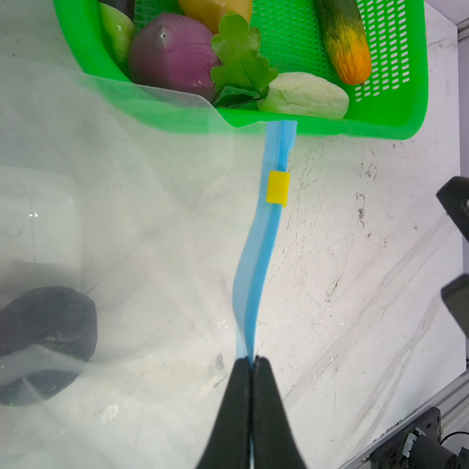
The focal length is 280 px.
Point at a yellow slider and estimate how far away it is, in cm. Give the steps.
Pixel: (278, 188)
Edge pixels: (276, 203), (280, 172)
Apparent size = √((280 − 276)² + (203 − 172)²) = 31 px
Physical size ≈ 1.1 cm
Depth = focal length × physical size ÷ apparent size = 280 × 1.1 ÷ 31 = 9.9 cm
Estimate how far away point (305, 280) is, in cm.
35.7
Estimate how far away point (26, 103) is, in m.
0.207
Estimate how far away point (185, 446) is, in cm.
26.9
